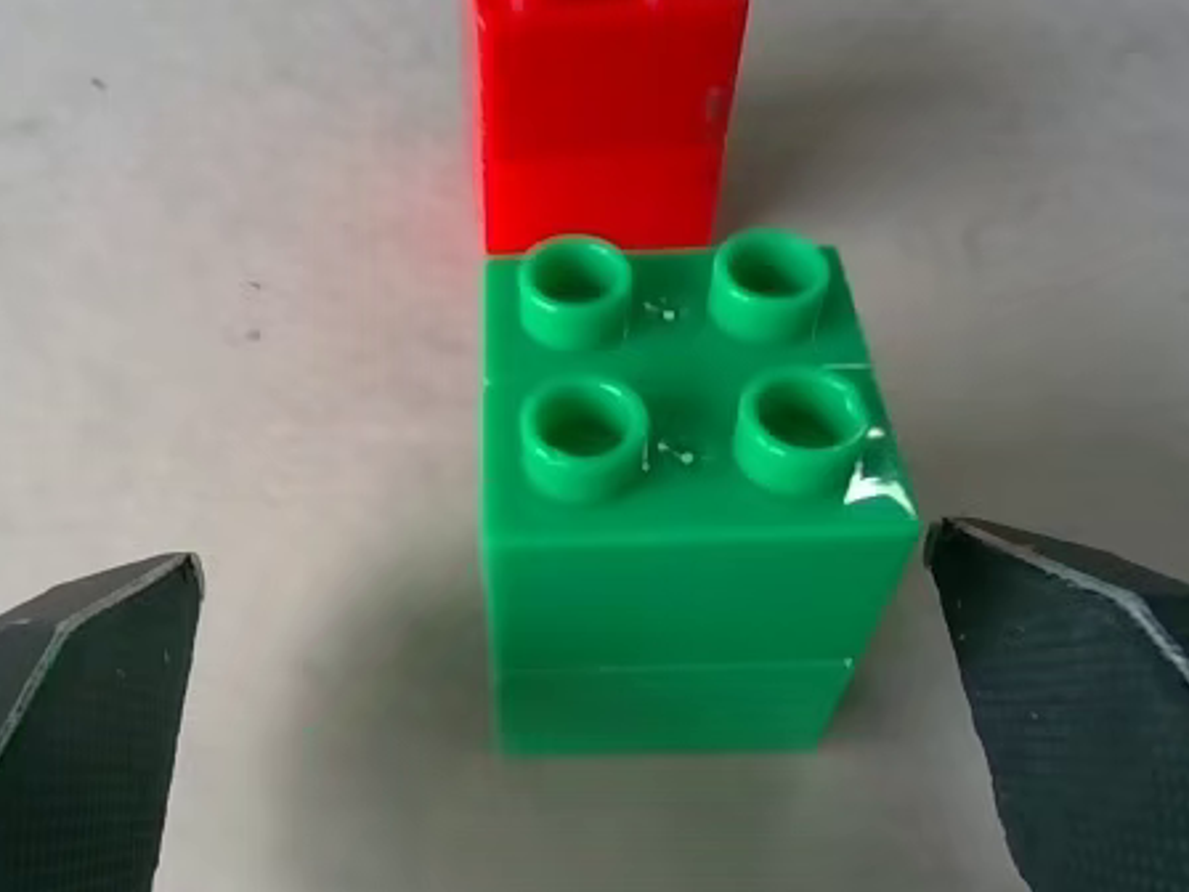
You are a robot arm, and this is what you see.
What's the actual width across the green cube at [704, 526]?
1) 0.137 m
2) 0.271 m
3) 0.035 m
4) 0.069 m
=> 3
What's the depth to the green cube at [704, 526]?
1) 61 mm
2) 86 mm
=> 2
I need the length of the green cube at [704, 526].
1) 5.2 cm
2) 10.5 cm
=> 1
